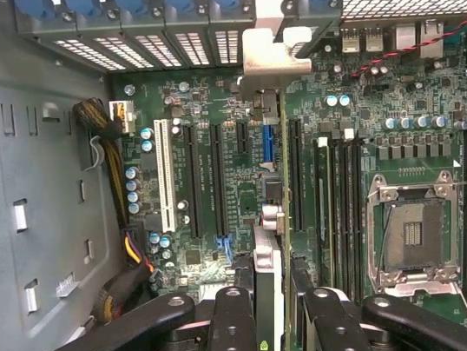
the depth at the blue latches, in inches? ~5.6 inches.
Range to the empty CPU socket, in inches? ~11.0 inches.
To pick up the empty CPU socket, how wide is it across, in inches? ~2.9 inches.
